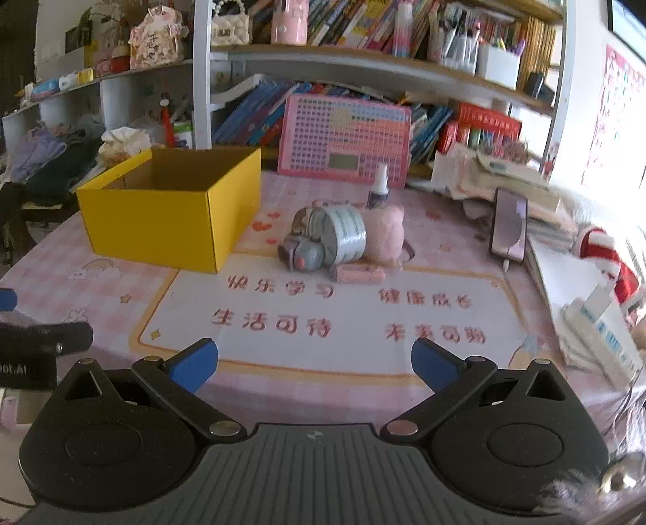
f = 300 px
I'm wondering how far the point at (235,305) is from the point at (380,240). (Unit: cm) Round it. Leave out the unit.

21

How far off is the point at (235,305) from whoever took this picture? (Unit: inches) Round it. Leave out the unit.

14

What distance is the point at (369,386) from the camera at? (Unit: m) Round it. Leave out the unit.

0.28

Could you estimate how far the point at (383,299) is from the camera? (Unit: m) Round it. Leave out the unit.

0.38

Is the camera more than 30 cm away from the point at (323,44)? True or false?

true

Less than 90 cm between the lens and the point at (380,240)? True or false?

true

